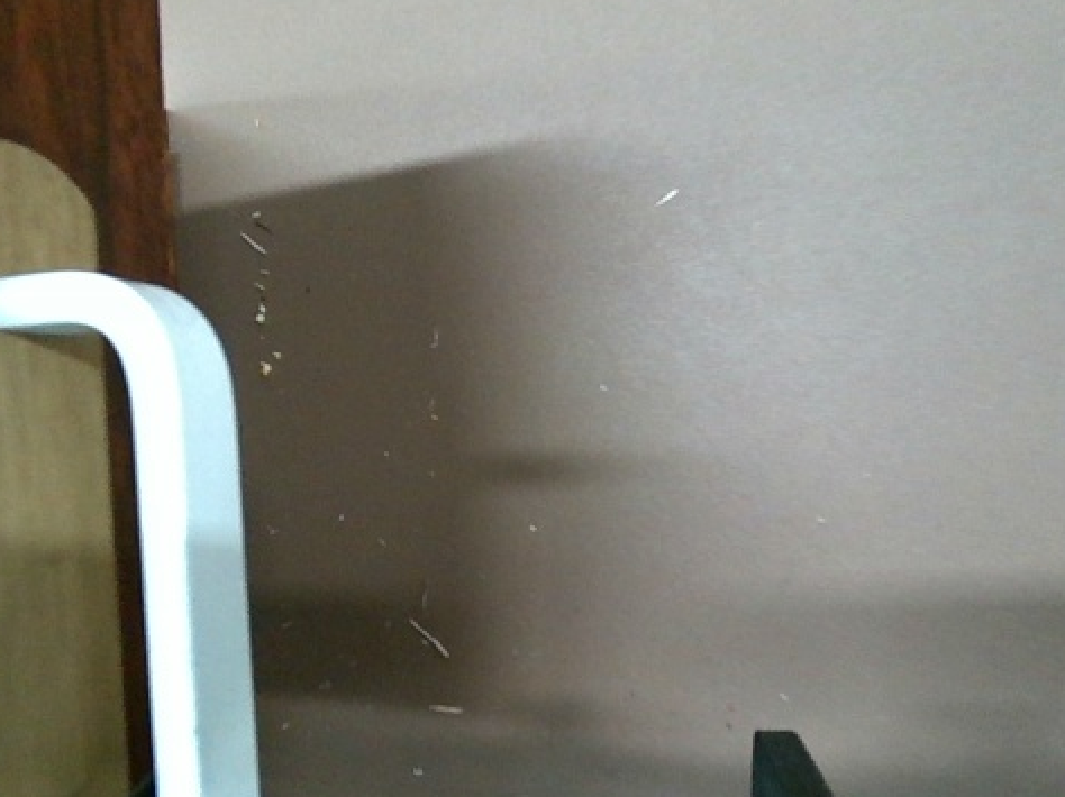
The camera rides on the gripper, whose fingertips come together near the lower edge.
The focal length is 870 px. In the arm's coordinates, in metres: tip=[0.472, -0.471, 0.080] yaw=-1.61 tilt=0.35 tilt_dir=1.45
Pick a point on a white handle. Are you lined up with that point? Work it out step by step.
White handle: at (165, 340)
Going straight down, the gripper lands at: (627, 630)
Error right in the image ≈ -0.023 m
Error up in the image ≈ 0.078 m
Image right, in the arm's axes = (cos(yaw), sin(yaw)) = (cos(-1.61), sin(-1.61)) = (-0.039, -0.999)
Image up, in the arm's axes = (-sin(yaw), cos(yaw)) = (0.999, -0.039)
Move = error right × image right + error up × image up = -0.023 × (-0.039, -0.999) + 0.078 × (0.999, -0.039) = (0.079, 0.020) m
Target = tip + move = (0.472, -0.471) + (0.079, 0.020) = (0.551, -0.451) m
Distance to move = √(0.079² + 0.020²) = 0.081 m
Lined up (within 0.02 m)? 0.081 ≥ 0.02, so no
